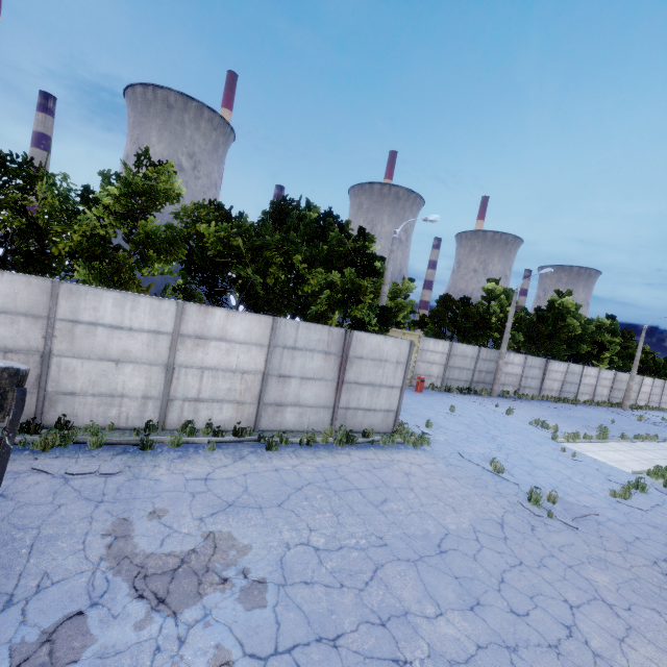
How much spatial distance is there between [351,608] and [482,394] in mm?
24979

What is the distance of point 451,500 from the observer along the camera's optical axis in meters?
8.71

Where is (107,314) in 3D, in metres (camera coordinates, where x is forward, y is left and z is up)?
(8.57, 5.80, 0.50)

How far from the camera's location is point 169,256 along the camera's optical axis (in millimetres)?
10227

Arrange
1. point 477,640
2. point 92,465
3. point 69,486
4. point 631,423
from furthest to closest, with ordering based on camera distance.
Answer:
point 631,423 → point 92,465 → point 69,486 → point 477,640

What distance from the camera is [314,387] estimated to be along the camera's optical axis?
1154cm

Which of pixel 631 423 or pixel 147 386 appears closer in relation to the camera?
pixel 147 386

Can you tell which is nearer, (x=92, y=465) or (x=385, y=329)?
(x=92, y=465)

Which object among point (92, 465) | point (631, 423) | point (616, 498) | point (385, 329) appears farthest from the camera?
point (631, 423)

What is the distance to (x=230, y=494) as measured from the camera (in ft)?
23.5

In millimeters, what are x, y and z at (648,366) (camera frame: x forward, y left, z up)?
(49688, -46970, -4891)

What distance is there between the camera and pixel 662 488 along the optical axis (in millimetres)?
12602

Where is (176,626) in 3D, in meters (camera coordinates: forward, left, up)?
(4.19, 1.97, -3.68)

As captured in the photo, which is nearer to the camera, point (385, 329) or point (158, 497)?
point (158, 497)

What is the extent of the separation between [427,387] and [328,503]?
61.9ft

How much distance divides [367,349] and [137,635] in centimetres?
938

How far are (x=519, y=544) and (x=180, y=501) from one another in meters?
7.28

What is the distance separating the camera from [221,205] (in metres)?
13.8

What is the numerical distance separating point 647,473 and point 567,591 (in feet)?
39.1

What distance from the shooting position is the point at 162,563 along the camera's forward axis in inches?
200

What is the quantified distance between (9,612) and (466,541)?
24.5 ft

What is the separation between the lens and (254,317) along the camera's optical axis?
1023 cm

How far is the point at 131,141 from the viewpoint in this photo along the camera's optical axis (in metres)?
73.4
